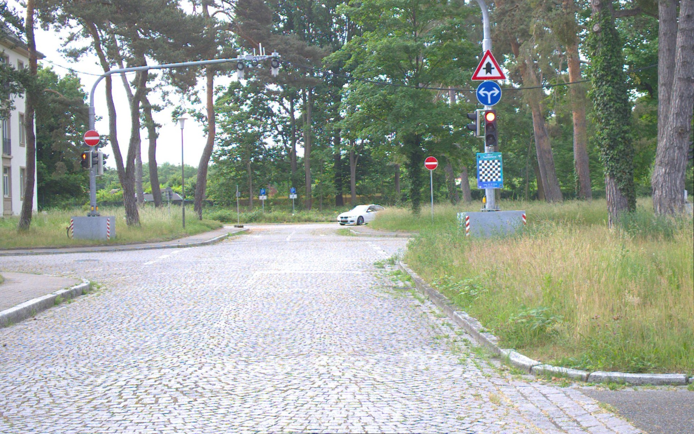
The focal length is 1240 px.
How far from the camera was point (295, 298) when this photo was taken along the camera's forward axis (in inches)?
744

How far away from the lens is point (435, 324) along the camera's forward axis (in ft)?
52.2

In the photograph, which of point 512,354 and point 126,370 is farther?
point 512,354

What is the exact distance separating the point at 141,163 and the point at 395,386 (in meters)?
44.4

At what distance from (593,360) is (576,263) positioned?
3900 mm

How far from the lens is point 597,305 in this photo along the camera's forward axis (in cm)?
1294

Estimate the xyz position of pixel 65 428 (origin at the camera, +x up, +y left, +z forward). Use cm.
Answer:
(-146, 190, 846)

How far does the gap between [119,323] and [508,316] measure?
203 inches

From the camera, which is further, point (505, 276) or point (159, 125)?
point (159, 125)

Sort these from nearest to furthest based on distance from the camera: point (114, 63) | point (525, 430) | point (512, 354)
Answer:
point (525, 430) < point (512, 354) < point (114, 63)

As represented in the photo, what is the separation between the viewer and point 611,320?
11530 mm

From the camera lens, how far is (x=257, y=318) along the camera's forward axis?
52.2ft

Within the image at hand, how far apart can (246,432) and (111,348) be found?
5.38 metres

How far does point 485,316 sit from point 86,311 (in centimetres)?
629

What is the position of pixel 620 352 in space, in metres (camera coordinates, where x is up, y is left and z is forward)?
(-1.20, -2.37, 10.66)

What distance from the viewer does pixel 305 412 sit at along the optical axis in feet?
29.0

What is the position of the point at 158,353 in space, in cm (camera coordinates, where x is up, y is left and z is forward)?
(-140, 186, 1238)

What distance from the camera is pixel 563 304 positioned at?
12.9 metres

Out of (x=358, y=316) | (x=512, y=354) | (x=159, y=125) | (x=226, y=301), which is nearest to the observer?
(x=512, y=354)

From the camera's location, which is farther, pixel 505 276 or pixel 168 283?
pixel 168 283

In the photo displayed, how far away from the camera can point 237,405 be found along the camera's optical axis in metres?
9.12

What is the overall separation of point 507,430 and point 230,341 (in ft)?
18.2

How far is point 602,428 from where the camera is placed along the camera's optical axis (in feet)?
28.1
